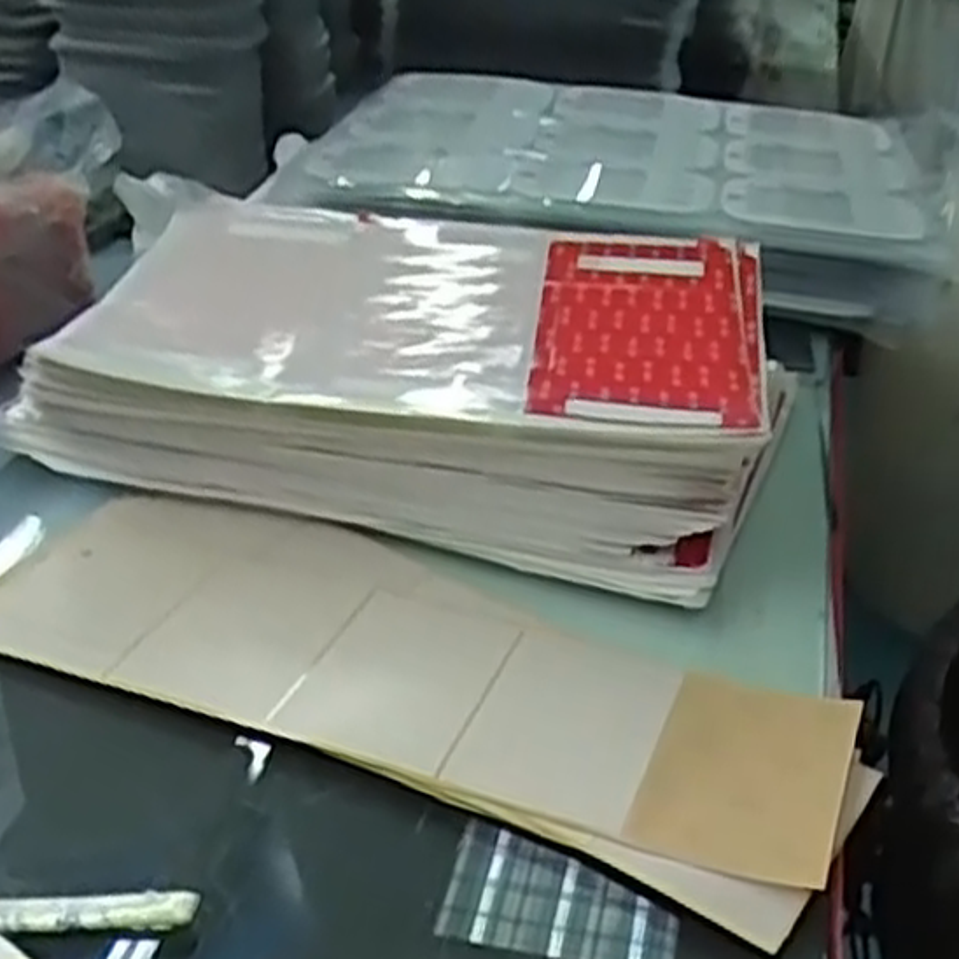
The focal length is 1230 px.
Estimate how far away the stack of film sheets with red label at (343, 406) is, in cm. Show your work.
Edge pixels: (34, 347), (749, 504)
Actual size: about 36.9 cm
Apparent size = sqrt((749 - 34)^2 + (504 - 347)^2) = 732 px
Distance from the camera = focal length * actual size / apparent size = 1230 * 36.9 / 732 = 62.0 cm
